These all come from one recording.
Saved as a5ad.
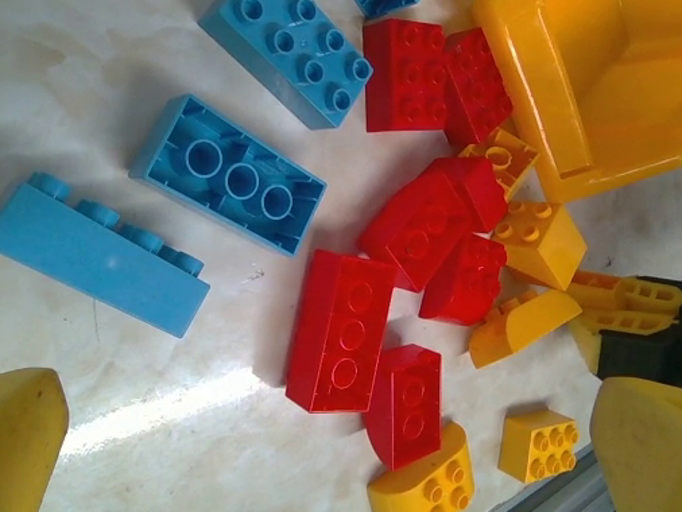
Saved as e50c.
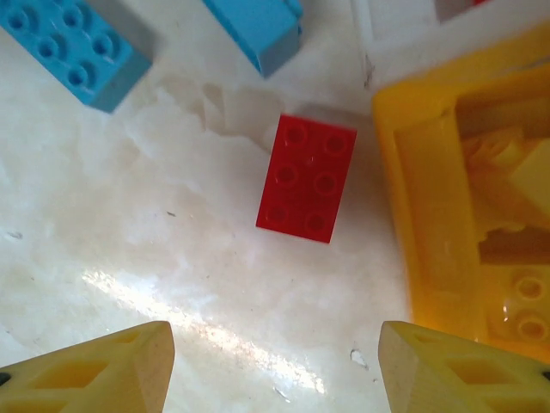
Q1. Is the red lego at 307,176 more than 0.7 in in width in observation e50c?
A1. yes

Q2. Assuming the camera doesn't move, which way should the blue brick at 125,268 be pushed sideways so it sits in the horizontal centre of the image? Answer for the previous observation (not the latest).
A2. right

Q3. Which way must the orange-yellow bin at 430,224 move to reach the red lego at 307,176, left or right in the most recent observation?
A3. left

